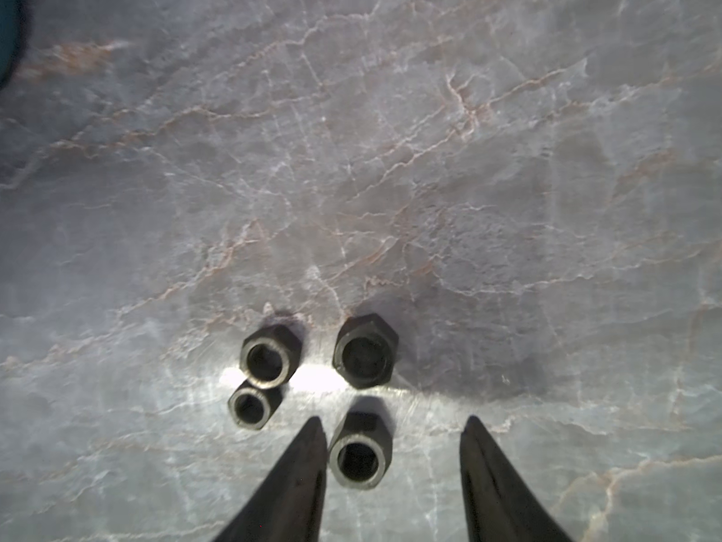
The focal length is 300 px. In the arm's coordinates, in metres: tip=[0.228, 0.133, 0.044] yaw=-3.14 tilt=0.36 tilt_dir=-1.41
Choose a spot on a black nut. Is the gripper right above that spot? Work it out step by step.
Black nut: at (359, 452)
Spot straight below the gripper: (394, 386)
Error right in the image ~ -0.014 m
Error up in the image ~ -0.026 m
Image right, in the arm's axes = (cos(yaw), sin(yaw)) = (cos(-3.14), sin(-3.14)) = (-1.000, -0.002)
Image up, in the arm's axes = (-sin(yaw), cos(yaw)) = (0.002, -1.000)
Move = error right * image right + error up * image up = -0.014 * (-1.000, -0.002) + (-0.026) * (0.002, -1.000) = (0.014, 0.026) m
Target = tip + move = (0.228, 0.133) + (0.014, 0.026) = (0.242, 0.159) m
Distance to move = sqrt(0.014**2 + 0.026**2) = 0.030 m
Lined up (within 0.02 m)? 0.030 >= 0.02, so no
